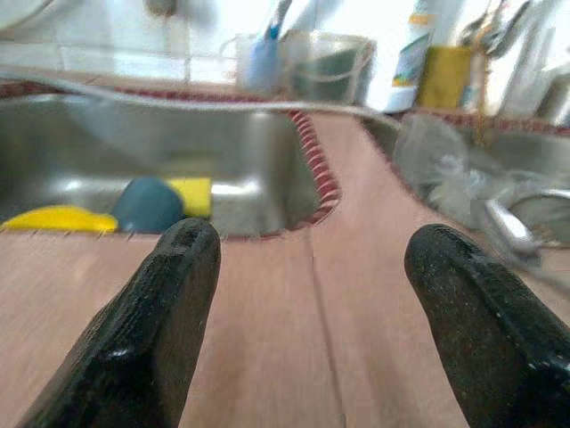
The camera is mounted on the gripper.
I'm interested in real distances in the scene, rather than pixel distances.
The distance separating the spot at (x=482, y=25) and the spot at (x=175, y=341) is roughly 0.648 m.
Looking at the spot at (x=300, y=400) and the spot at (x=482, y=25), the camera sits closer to the spot at (x=300, y=400).
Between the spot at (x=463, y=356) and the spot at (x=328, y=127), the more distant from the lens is the spot at (x=328, y=127).
